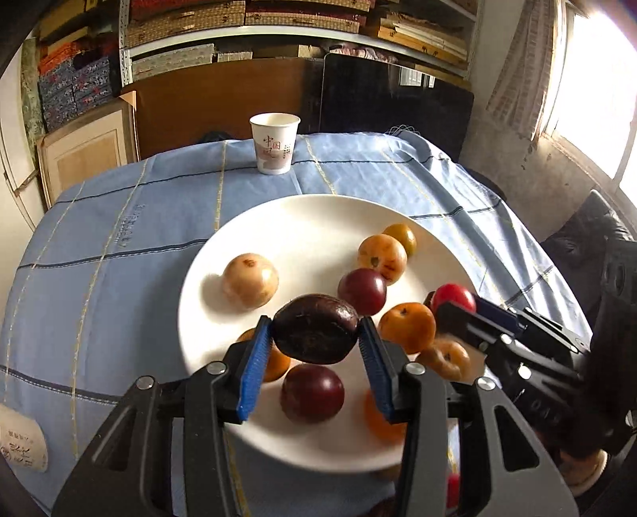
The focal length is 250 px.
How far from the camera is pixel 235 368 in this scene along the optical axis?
80 mm

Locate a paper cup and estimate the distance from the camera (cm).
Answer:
(275,143), 31.6 cm

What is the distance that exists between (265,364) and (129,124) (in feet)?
3.904

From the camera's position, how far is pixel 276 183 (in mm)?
341

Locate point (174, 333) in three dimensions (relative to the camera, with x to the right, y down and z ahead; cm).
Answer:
(-12.1, 6.1, 17.9)

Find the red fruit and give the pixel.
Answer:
(452, 296)

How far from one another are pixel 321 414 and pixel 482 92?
1770 mm

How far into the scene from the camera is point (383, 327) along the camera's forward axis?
17.2 cm

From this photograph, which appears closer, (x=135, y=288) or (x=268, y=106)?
(x=135, y=288)

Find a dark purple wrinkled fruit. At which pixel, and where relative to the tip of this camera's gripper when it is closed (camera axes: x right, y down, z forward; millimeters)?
(317,334), offset (1, -1, -21)

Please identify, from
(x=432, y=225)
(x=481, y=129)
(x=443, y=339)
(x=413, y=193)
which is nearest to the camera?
(x=443, y=339)

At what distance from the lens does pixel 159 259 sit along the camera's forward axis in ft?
0.746

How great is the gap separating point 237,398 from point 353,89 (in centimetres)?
121.8

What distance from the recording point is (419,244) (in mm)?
251

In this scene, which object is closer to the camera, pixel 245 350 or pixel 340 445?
pixel 245 350

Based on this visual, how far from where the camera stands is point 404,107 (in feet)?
3.379

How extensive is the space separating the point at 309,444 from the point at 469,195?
1.527 ft

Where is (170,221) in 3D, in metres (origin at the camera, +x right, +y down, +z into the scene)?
(-0.183, -0.052, 0.269)

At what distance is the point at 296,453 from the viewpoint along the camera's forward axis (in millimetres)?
108

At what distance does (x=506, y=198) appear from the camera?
1133 millimetres

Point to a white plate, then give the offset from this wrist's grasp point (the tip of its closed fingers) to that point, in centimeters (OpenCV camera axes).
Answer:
(303, 223), offset (-1.2, -7.6, 12.9)
